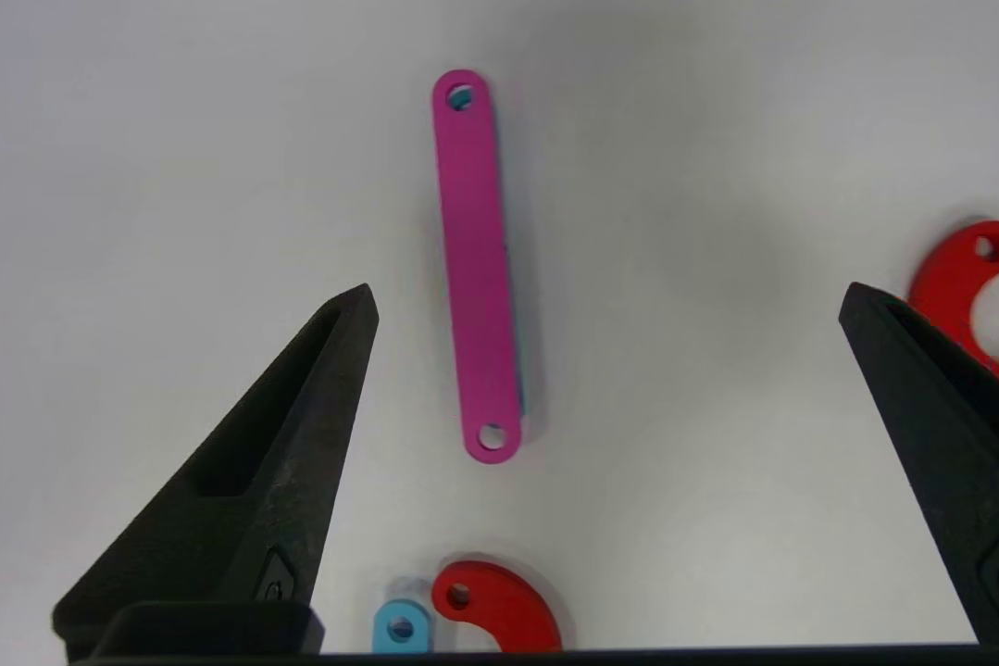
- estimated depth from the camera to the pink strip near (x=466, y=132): 20 centimetres
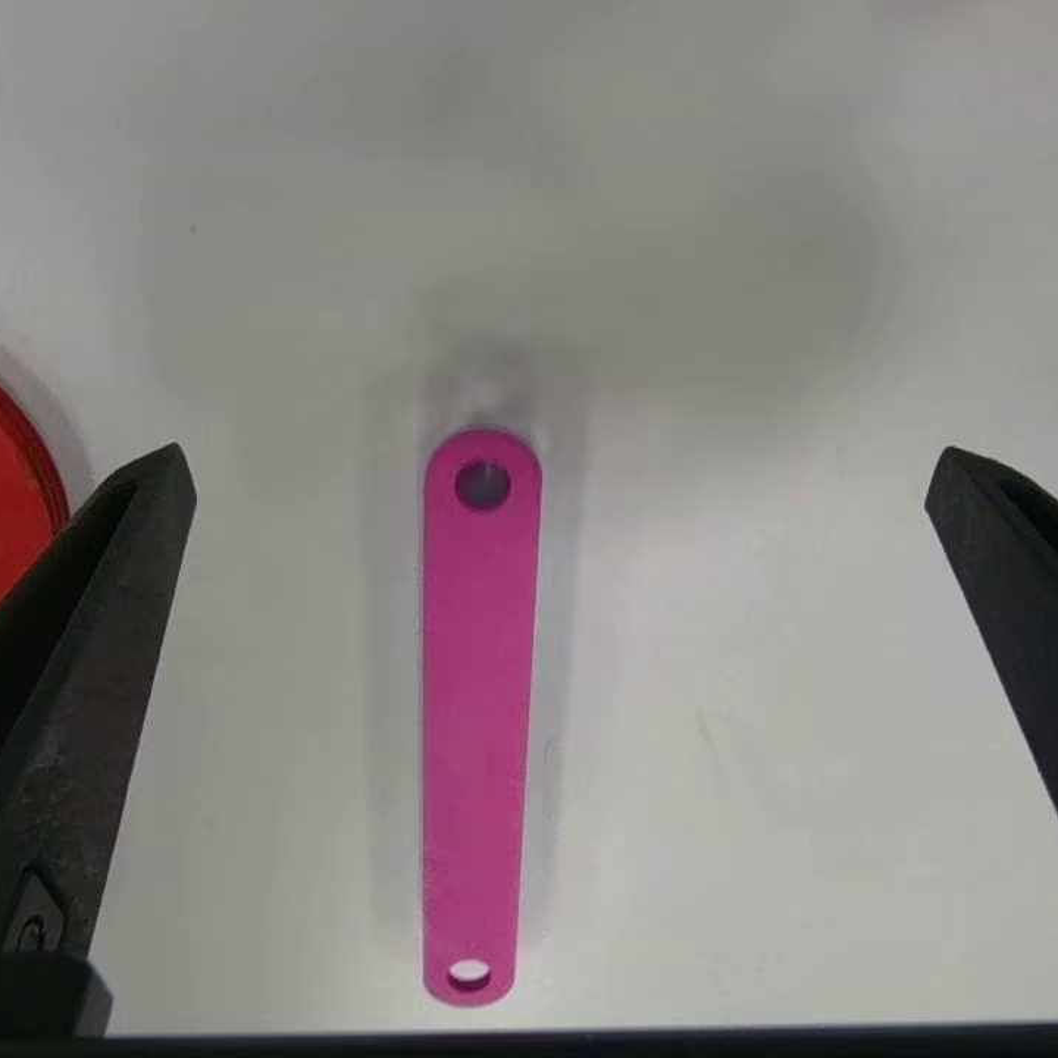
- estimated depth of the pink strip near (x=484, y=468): 17 centimetres
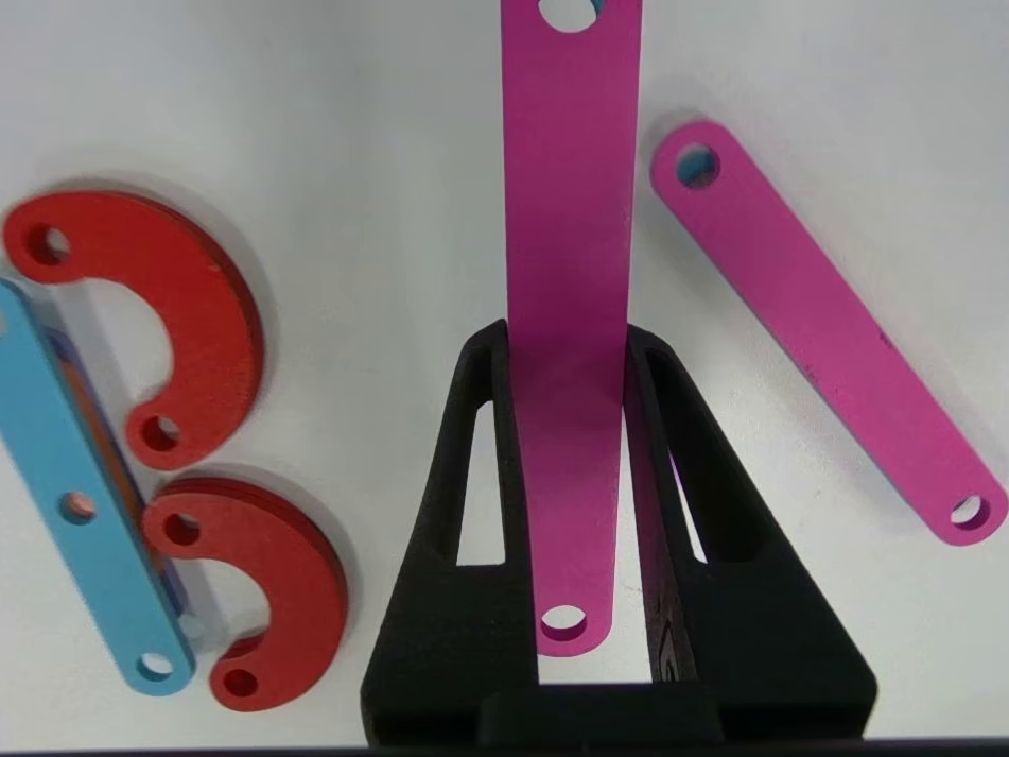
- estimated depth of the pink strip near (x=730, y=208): 15 centimetres
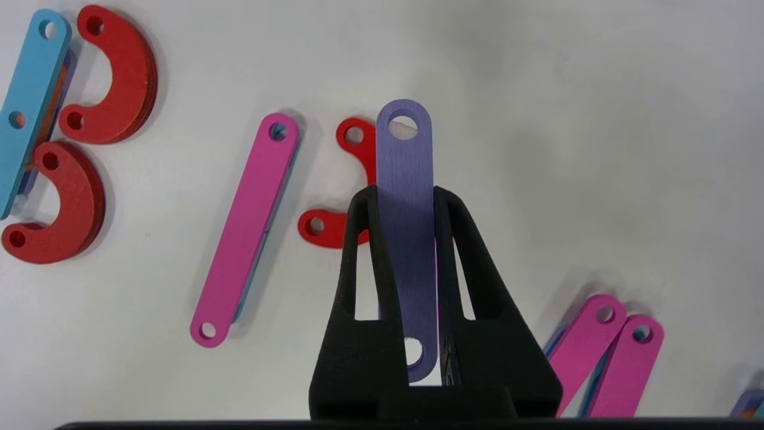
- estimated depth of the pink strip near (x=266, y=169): 19 centimetres
